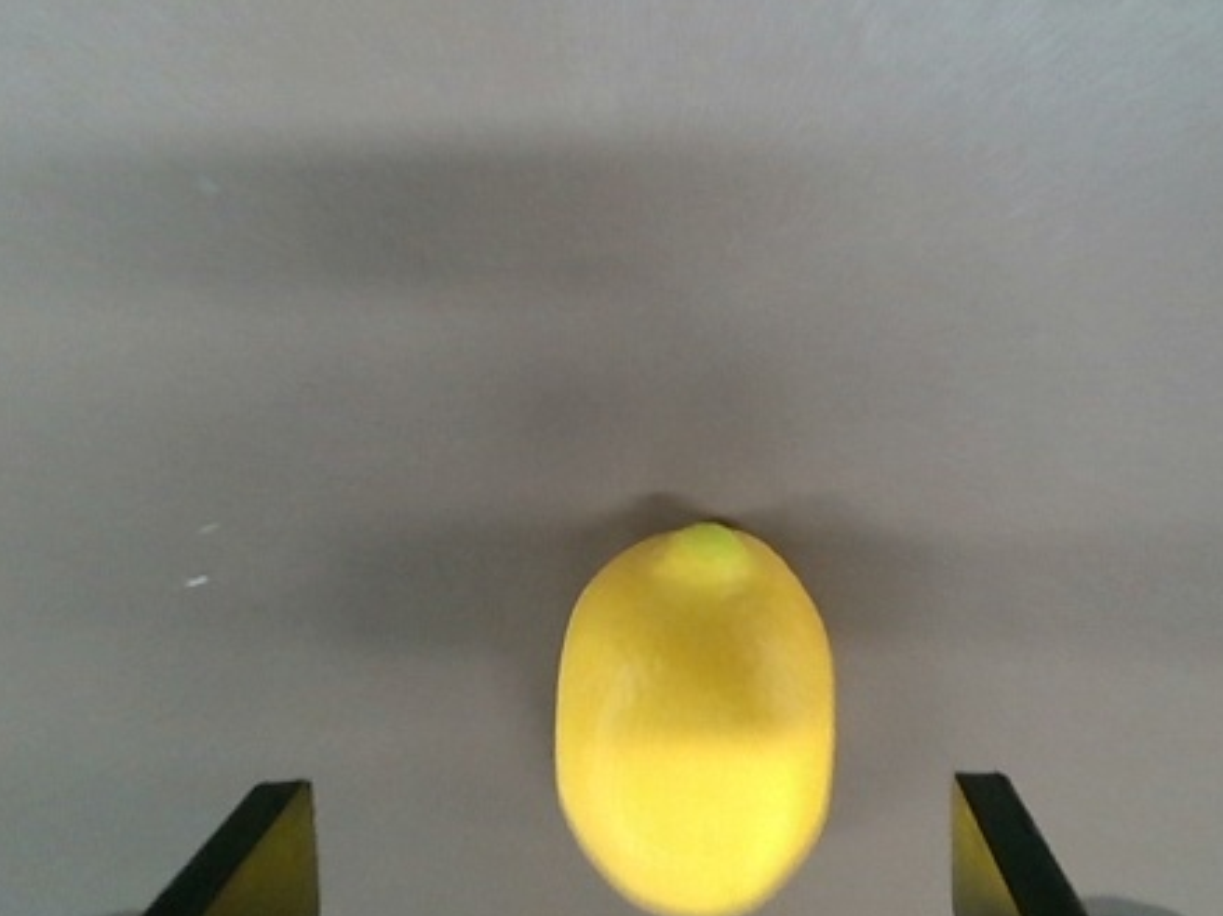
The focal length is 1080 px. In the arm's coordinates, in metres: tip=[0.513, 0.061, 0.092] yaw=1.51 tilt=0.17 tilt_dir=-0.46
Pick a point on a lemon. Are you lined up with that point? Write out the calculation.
Lemon: pixel (693, 691)
Spot straight below the gripper: (662, 642)
Error right in the picture ≈ 0.006 m
Error up in the picture ≈ -0.008 m
Picture right, in the arm's axes = (cos(yaw), sin(yaw)) = (cos(1.51), sin(1.51)) = (0.061, 0.998)
Picture up, in the arm's axes = (-sin(yaw), cos(yaw)) = (-0.998, 0.061)
Move = error right × picture right + error up × picture up = 0.006 × (0.061, 0.998) + (-0.008) × (-0.998, 0.061) = (0.008, 0.006) m
Goal = tip + move = (0.513, 0.061) + (0.008, 0.006) = (0.521, 0.067) m
Distance to move = √(0.008² + 0.006²) = 0.010 m
Lined up (within 0.02 m)? 0.010 < 0.02, so yes
